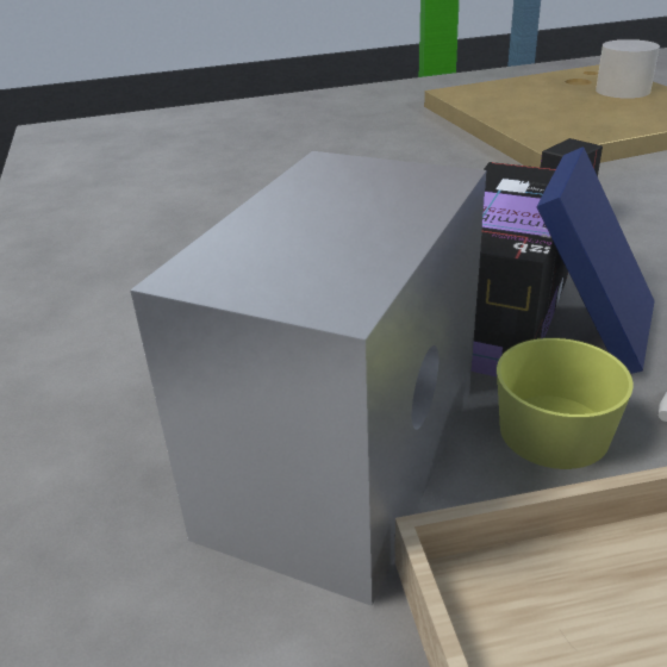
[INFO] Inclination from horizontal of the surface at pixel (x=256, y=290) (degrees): 0
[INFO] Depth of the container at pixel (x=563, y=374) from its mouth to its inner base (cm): 3.0
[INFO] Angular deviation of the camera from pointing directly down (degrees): 56
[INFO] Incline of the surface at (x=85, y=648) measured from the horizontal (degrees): 0
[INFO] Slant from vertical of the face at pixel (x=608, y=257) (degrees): 31
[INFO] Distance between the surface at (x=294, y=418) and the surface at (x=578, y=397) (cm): 17.3
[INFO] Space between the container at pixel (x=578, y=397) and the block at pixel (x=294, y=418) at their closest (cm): 1.5
